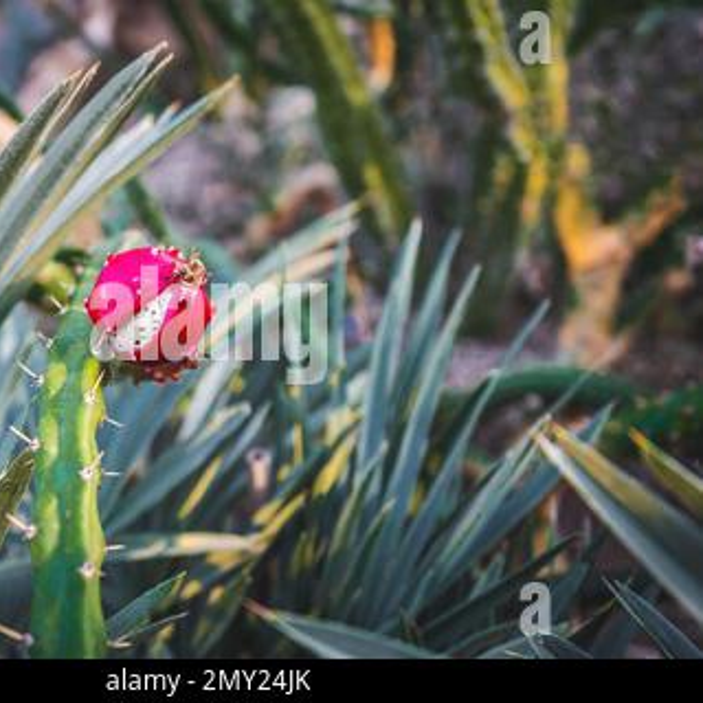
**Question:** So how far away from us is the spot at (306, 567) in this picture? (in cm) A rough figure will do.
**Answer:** 92 centimetres

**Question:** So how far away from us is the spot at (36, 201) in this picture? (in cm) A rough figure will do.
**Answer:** 77 centimetres

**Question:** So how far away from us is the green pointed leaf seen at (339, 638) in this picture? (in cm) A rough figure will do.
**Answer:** 70 centimetres

